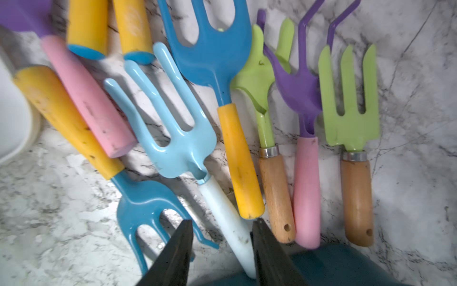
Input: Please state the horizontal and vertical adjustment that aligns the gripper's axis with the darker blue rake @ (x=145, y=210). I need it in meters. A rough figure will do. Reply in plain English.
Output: The sideways and vertical offset from the gripper's axis to the darker blue rake @ (x=145, y=210) is 0.08 meters left and 0.04 meters down.
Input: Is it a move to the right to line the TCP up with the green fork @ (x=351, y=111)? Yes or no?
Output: Yes.
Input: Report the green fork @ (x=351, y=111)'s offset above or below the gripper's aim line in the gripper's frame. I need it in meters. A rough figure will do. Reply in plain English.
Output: The TCP, moving up or down in the gripper frame to center on the green fork @ (x=351, y=111), needs to go 0.04 meters up.
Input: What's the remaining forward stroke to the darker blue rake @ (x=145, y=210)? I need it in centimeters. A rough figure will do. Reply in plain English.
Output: Along the tool axis, the darker blue rake @ (x=145, y=210) sits beyond the tool tip by 5 centimeters.
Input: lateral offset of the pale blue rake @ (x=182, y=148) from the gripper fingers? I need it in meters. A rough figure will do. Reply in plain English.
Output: Measured left/right from the fingertips, the pale blue rake @ (x=182, y=148) sits 0.04 meters left.
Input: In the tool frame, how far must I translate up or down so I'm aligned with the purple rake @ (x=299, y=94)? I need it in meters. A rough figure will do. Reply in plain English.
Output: In the gripper's frame, the vertical correction needed to align with the purple rake @ (x=299, y=94) is 0.05 meters up.
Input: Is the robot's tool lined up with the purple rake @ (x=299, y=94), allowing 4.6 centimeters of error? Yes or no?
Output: No.
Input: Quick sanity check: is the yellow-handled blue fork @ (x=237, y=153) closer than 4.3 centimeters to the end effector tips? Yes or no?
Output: No.
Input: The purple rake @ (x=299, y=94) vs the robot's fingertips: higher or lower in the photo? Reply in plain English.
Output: The purple rake @ (x=299, y=94) is higher in the photo.
